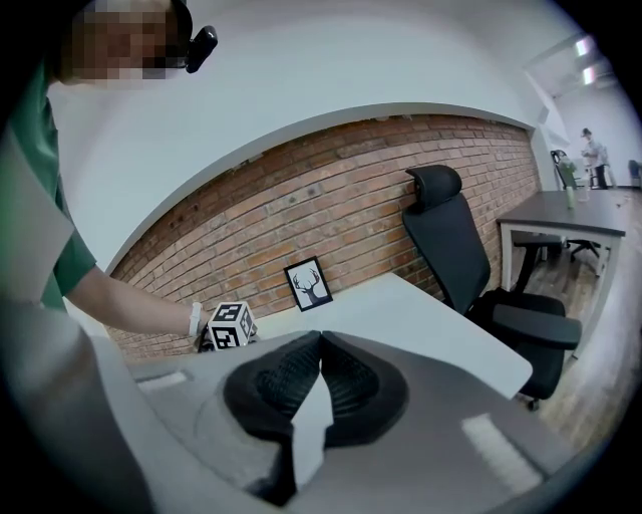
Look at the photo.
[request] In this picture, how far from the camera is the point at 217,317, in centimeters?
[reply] About 24.8 centimeters
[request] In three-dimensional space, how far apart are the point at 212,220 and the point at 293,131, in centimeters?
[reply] About 51.9 centimeters
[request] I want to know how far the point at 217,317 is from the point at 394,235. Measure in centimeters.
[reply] About 69.2 centimeters
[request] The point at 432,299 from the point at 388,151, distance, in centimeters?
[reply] About 63.4 centimeters
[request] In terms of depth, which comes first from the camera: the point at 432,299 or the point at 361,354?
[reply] The point at 361,354
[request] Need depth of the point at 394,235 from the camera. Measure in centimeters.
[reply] About 63.7 centimeters
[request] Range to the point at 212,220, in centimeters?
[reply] About 60.2 centimeters
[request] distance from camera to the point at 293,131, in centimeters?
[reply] About 45.9 centimeters
